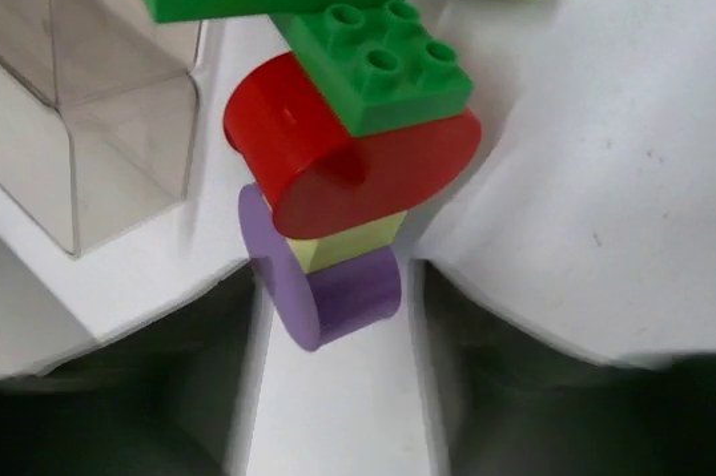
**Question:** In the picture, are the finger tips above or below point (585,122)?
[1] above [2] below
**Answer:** 2

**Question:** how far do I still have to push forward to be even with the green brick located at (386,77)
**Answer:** 0.7 centimetres

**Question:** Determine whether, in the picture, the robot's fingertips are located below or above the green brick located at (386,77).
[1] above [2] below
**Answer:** 2

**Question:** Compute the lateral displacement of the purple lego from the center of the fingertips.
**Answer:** left by 0.2 centimetres

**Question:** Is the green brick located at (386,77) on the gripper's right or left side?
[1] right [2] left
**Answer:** 1

